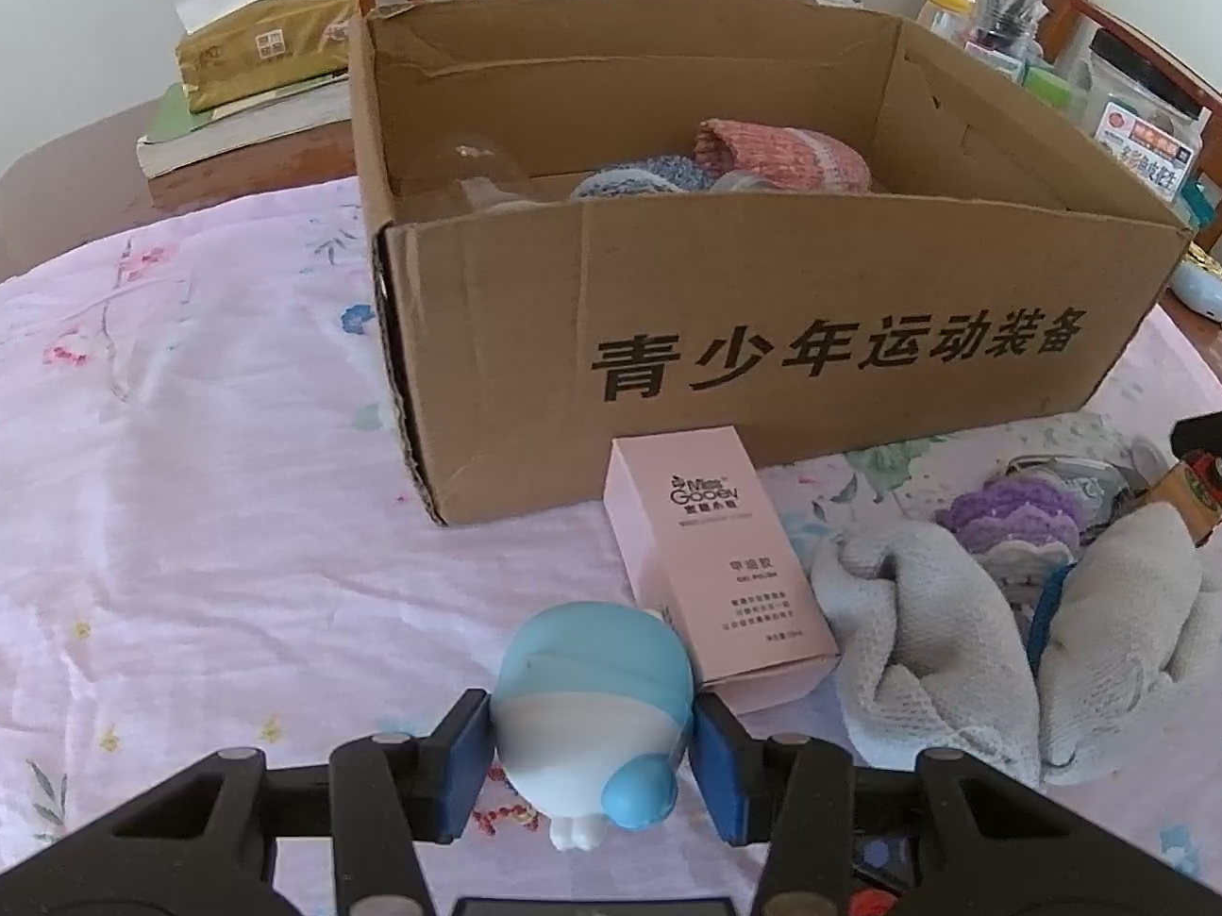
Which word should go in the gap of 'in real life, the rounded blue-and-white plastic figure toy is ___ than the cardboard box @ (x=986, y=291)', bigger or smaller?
smaller
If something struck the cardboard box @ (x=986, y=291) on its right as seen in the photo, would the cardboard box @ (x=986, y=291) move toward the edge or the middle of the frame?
the middle
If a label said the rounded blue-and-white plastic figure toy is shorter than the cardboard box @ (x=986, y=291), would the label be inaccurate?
no
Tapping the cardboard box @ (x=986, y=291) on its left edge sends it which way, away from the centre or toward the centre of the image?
away from the centre
